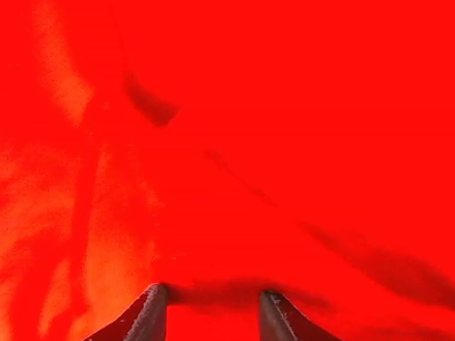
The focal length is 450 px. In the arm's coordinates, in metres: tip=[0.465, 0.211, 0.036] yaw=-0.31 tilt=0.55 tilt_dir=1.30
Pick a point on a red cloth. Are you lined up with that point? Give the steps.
Red cloth: pixel (347, 163)
Going straight down, the gripper lands at: (212, 276)
Gap right in the picture ≈ 0.047 m
Gap up in the picture ≈ 0.041 m
Picture right, in the arm's axes = (cos(yaw), sin(yaw)) = (cos(-0.31), sin(-0.31)) = (0.952, -0.305)
Picture up, in the arm's axes = (-sin(yaw), cos(yaw)) = (0.305, 0.952)
Move = gap right × picture right + gap up × picture up = 0.047 × (0.952, -0.305) + 0.041 × (0.305, 0.952) = (0.057, 0.025) m
Goal = tip + move = (0.465, 0.211) + (0.057, 0.025) = (0.522, 0.236) m
Distance to move = √(0.057² + 0.025²) = 0.062 m
Lined up (within 0.02 m)? 0.062 ≥ 0.02, so no
